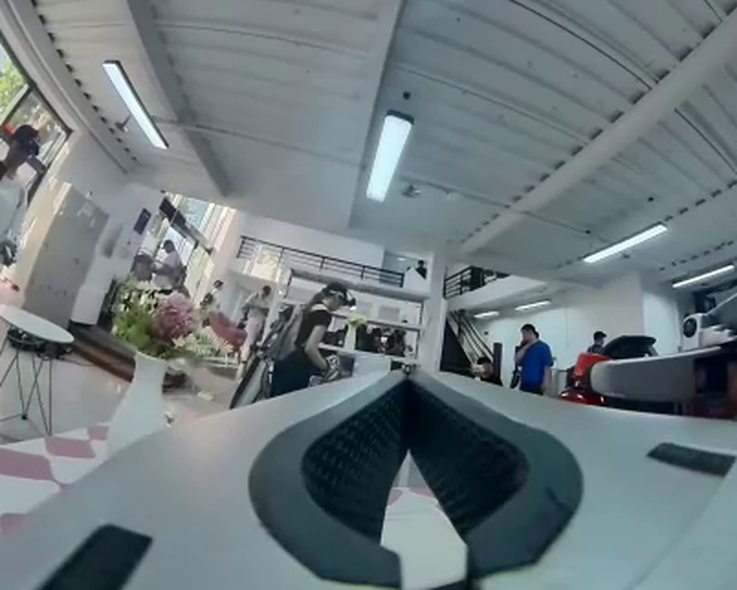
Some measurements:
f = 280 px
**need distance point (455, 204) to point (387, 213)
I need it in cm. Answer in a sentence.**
It's about 99 centimetres.

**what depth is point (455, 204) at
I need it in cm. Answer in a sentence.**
Its depth is about 317 centimetres.

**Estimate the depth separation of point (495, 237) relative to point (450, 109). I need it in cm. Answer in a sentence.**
That's about 182 centimetres.

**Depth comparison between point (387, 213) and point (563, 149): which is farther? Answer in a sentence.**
Point (387, 213) sits farther back.

